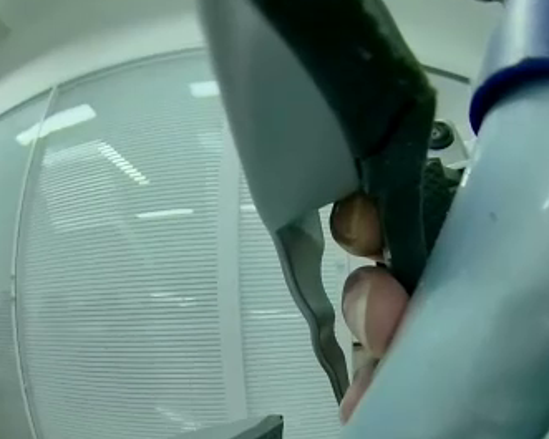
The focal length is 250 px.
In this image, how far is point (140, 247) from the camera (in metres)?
1.07

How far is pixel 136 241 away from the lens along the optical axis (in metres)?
1.08

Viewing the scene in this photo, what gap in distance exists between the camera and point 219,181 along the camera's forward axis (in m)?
1.13

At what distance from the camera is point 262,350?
90.3cm

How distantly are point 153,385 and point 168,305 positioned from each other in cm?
36.0

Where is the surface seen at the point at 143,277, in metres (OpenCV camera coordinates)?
(-0.572, 0.223, 1.033)

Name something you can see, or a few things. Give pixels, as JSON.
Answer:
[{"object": "pale handle", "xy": [514, 315]}]

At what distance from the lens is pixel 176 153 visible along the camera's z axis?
1.19 metres

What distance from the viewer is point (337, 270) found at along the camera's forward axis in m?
0.99

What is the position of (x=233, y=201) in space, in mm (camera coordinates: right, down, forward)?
(-174, -79, 1094)

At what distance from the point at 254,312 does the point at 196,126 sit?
2.961 feet

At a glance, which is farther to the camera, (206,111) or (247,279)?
(206,111)

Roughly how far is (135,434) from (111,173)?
1239 mm

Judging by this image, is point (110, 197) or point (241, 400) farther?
point (110, 197)

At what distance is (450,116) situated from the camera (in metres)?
1.33

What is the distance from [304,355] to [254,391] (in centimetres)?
25.9

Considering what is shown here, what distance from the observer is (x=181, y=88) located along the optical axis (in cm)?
131.4
